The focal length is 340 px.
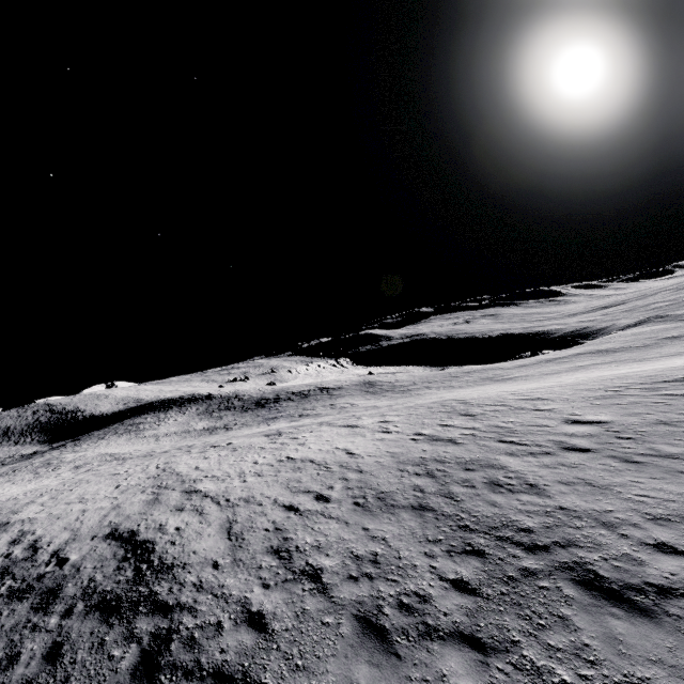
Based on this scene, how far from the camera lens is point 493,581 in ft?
22.1

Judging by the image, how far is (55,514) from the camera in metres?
13.4

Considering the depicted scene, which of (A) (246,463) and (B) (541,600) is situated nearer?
(B) (541,600)

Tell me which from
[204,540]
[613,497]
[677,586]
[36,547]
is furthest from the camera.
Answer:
[36,547]

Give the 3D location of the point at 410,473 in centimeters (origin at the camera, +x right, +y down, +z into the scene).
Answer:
(240, 460, 1191)

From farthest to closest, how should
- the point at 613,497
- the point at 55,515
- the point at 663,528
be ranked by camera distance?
the point at 55,515, the point at 613,497, the point at 663,528

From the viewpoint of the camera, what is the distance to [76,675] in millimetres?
6230

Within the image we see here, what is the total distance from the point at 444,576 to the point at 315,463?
26.5ft

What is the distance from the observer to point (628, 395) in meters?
16.8

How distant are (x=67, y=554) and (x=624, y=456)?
17239mm

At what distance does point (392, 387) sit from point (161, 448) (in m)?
36.2

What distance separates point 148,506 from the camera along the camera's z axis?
1274 cm

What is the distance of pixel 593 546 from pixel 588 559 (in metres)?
0.46

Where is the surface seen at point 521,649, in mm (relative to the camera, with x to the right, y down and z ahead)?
(2805, 4815, 5359)

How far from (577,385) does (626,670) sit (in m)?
21.3

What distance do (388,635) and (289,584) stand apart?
260 centimetres

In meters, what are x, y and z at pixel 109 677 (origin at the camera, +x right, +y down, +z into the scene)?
(-4.14, 5.97, 6.09)

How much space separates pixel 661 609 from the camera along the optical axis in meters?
5.55

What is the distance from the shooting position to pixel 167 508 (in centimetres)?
1230

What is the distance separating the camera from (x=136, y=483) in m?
16.1

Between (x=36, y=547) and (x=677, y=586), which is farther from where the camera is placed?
(x=36, y=547)

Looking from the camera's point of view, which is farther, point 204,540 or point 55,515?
point 55,515

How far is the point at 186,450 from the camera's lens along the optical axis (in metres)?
25.6
